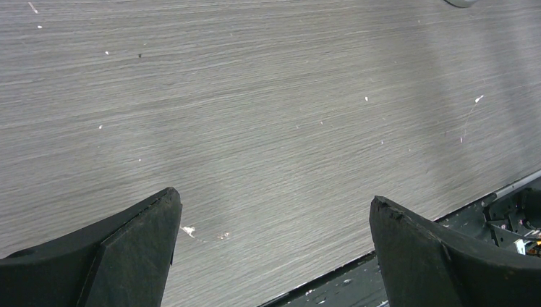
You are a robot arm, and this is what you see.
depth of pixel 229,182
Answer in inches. 13.2 inches
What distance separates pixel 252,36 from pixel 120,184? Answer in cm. 21.7 centimetres
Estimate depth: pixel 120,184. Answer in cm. 29.6 centimetres
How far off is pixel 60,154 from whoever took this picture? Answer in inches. 11.1 inches
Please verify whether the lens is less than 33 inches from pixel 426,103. Yes
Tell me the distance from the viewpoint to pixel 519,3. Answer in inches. 23.1 inches
